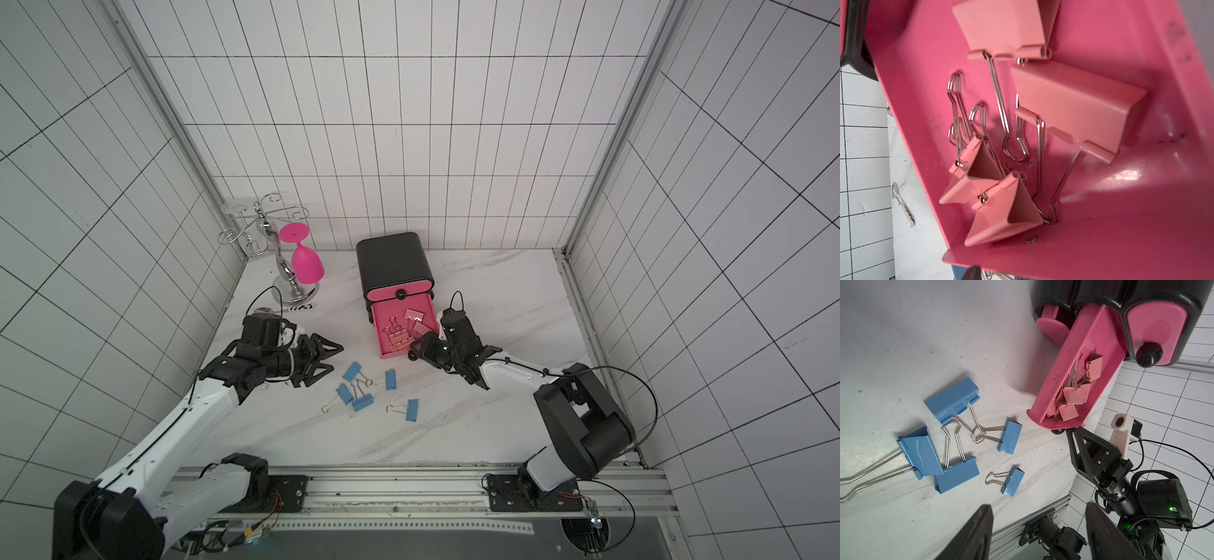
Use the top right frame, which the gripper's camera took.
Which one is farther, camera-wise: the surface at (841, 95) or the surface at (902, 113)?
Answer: The surface at (841, 95).
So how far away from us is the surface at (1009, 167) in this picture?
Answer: Roughly 0.14 metres.
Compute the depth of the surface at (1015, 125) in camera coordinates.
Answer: Roughly 0.13 metres.
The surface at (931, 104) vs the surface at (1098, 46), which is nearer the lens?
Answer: The surface at (1098, 46).
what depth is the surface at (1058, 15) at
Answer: Roughly 0.09 metres.
